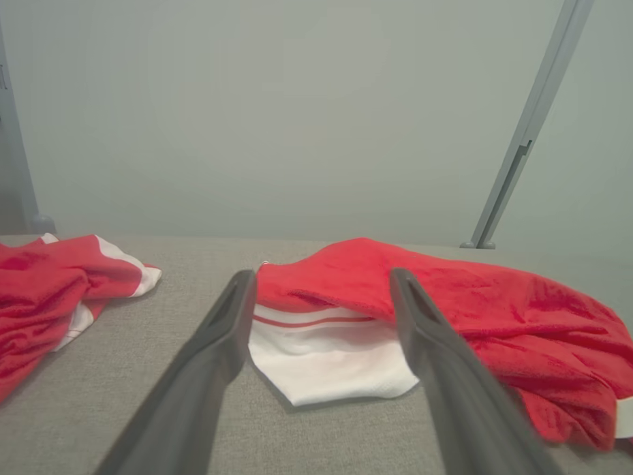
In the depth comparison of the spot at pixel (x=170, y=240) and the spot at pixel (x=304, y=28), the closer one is the spot at pixel (x=170, y=240).
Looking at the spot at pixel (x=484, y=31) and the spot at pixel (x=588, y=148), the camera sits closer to the spot at pixel (x=484, y=31).
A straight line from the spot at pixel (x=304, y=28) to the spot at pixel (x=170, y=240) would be 17 inches long.
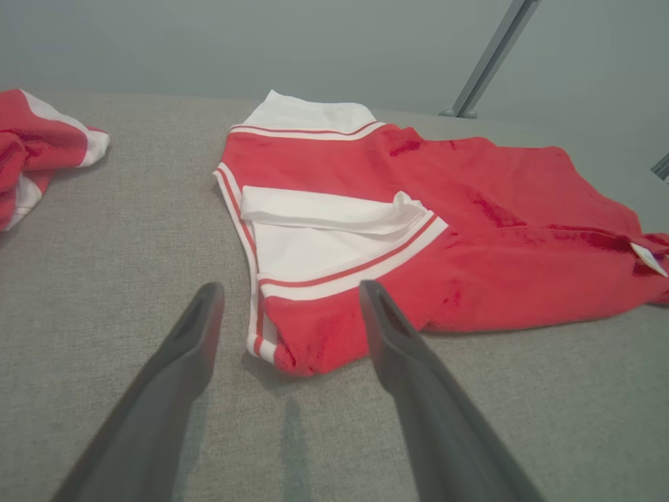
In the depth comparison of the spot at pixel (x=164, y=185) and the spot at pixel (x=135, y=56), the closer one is the spot at pixel (x=164, y=185).
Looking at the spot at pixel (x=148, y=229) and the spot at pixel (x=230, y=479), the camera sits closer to the spot at pixel (x=230, y=479).
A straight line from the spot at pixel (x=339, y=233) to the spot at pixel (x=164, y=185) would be 5 inches long.
